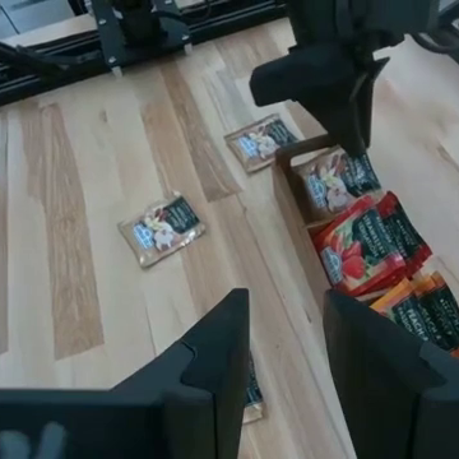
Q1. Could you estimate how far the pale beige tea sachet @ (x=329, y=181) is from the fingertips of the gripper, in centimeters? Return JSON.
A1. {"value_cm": 28.9}

